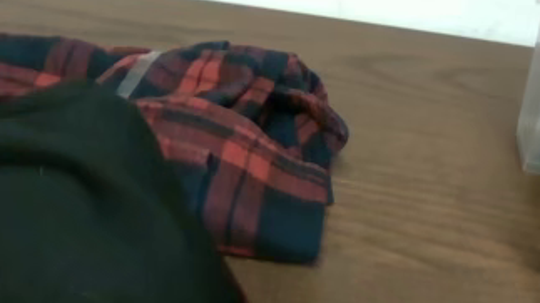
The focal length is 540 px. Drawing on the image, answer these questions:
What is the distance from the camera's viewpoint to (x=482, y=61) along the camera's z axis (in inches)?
21.15

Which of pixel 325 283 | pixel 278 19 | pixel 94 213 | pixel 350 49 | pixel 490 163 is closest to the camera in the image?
pixel 94 213

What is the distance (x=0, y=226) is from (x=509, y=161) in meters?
0.333

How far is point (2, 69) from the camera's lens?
0.400 metres

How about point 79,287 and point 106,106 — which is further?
point 106,106

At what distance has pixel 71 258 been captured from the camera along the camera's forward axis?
0.808ft

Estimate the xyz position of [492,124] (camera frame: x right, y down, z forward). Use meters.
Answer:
(0.189, -0.023, 0.440)

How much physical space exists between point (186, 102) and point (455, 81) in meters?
0.284

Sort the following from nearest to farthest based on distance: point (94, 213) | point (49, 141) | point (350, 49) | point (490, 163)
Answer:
1. point (94, 213)
2. point (49, 141)
3. point (490, 163)
4. point (350, 49)

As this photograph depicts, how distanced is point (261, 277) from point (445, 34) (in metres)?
0.400

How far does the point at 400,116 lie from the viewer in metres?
0.447

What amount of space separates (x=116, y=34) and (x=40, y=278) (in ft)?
1.176

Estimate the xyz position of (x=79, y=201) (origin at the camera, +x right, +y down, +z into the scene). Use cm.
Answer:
(-8.5, 2.3, 26.3)

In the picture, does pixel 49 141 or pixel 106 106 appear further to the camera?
pixel 106 106

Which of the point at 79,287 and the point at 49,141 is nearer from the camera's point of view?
the point at 79,287

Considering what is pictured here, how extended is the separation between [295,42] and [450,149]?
21.3 cm

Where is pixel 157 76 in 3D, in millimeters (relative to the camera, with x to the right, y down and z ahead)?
(-72, -50, 377)

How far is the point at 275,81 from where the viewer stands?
14.51 inches

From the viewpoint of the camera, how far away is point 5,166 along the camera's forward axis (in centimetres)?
27.6

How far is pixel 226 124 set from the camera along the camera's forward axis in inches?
12.41

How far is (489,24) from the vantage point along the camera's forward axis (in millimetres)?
572

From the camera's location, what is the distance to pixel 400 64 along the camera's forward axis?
524 mm

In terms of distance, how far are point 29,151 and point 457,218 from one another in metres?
0.251
